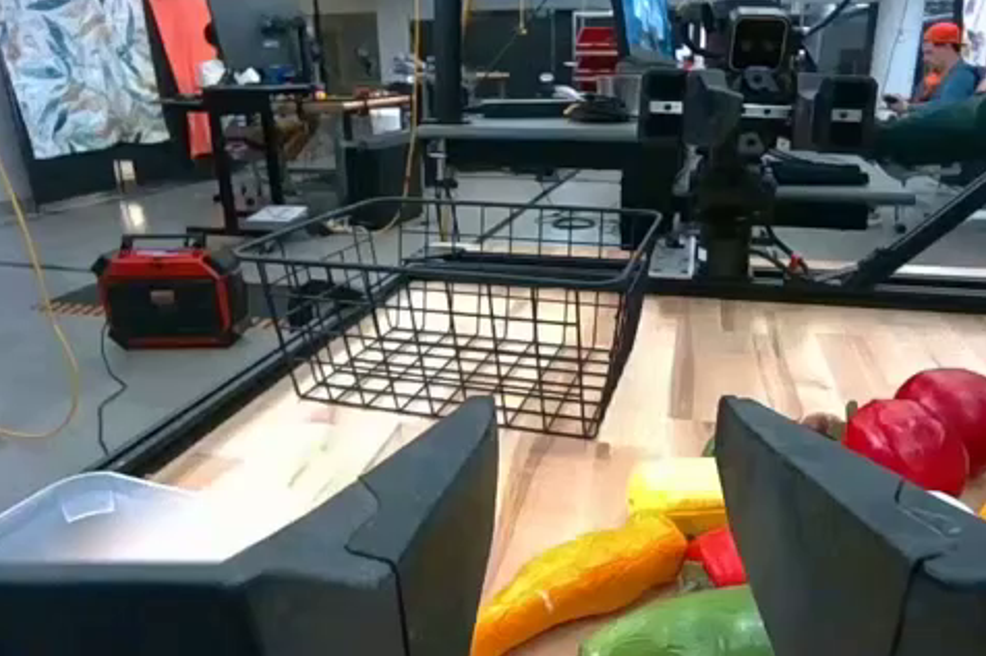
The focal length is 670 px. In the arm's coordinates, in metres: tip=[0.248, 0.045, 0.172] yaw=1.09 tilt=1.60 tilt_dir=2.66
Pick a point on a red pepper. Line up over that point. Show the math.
Red pepper: pixel (900, 435)
Going straight down, the gripper lands: below the picture
Offset right in the picture ≈ 0.173 m
Offset up in the picture ≈ 0.217 m
Picture right, in the arm's axes = (cos(yaw), sin(yaw)) = (cos(1.09), sin(1.09)) = (0.462, 0.887)
Picture up, in the arm's axes = (-sin(yaw), cos(yaw)) = (-0.887, 0.462)
Move = offset right × picture right + offset up × picture up = 0.173 × (0.462, 0.887) + 0.217 × (-0.887, 0.462) = (-0.113, 0.254) m
Goal = tip + move = (0.248, 0.045) + (-0.113, 0.254) = (0.135, 0.299) m
Length of the move = √((-0.113)² + 0.254²) = 0.278 m
Already lined up (within 0.02 m)? 0.278 ≥ 0.02, so no
